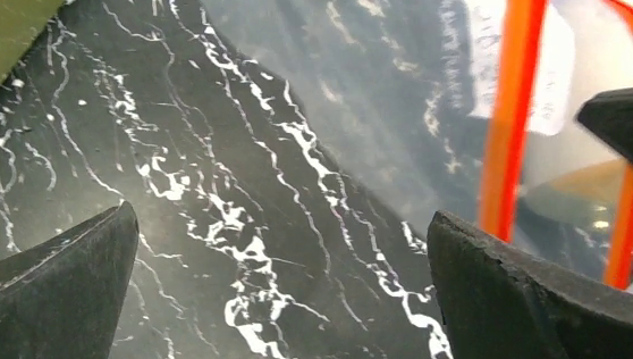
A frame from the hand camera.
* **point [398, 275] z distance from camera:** 472 mm.
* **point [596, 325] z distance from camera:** 70 mm.
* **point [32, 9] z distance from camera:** 301 mm.
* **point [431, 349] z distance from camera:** 468 mm.
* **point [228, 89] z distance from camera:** 441 mm.
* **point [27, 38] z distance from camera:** 329 mm.
